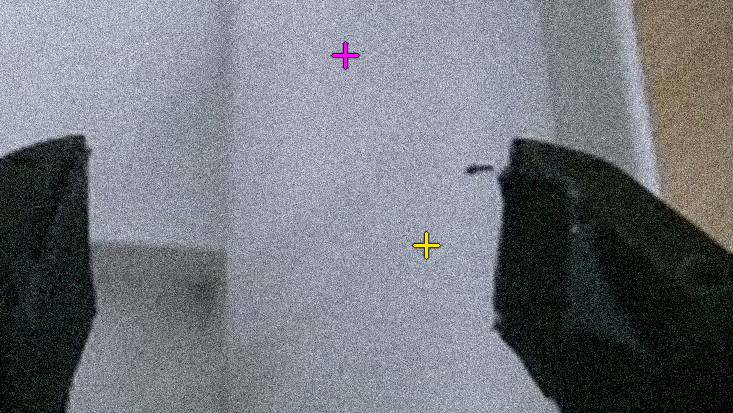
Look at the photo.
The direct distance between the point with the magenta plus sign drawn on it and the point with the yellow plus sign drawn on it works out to 47 mm.
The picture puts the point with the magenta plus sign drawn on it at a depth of 192 mm.
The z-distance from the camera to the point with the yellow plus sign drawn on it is 183 mm.
